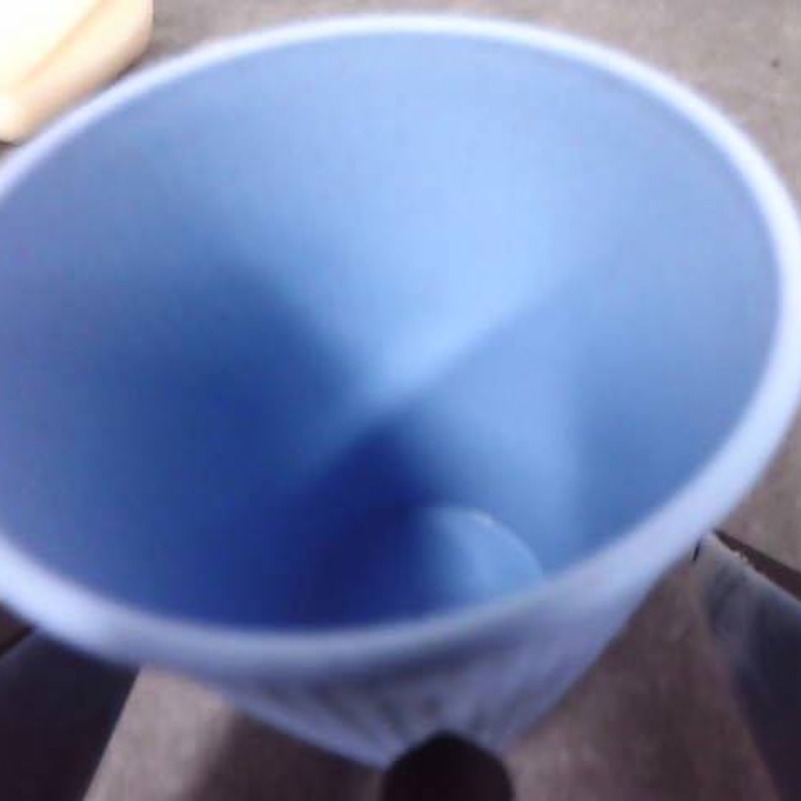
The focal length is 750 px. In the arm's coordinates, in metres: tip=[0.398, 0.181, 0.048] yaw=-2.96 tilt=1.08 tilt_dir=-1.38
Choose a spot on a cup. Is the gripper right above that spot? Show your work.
Cup: pixel (389, 332)
Spot straight below the gripper: (436, 597)
Error right in the picture ≈ -0.008 m
Error up in the picture ≈ 0.023 m
Picture right, in the arm's axes = (cos(yaw), sin(yaw)) = (cos(-2.96), sin(-2.96)) = (-0.984, -0.181)
Picture up, in the arm's axes = (-sin(yaw), cos(yaw)) = (0.181, -0.984)
Move = error right × picture right + error up × picture up = -0.008 × (-0.984, -0.181) + 0.023 × (0.181, -0.984) = (0.012, -0.021) m
Target = tip + move = (0.398, 0.181) + (0.012, -0.021) = (0.410, 0.160) m
Distance to move = √(0.012² + (-0.021)²) = 0.024 m
Lined up (within 0.02 m)? 0.024 ≥ 0.02, so no
